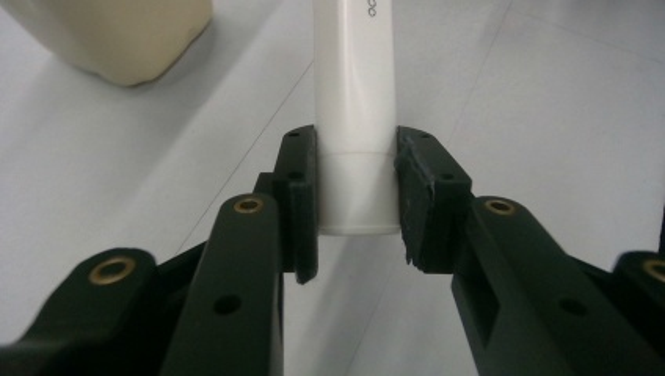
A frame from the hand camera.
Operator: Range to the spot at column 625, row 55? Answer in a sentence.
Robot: In this image, the depth of the spot at column 625, row 55 is roughly 21.1 cm.
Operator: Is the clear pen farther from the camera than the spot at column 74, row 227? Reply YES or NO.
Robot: There isn't a clear pen in this view.
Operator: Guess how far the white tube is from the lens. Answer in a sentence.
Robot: Relative to the camera, the white tube sits at a depth of 9.7 cm.
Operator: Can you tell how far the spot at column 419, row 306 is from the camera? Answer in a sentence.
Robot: The spot at column 419, row 306 sits 15.0 cm from the camera.
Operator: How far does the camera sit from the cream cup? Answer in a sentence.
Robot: The distance between the camera and the cream cup comes out to 15.6 cm.
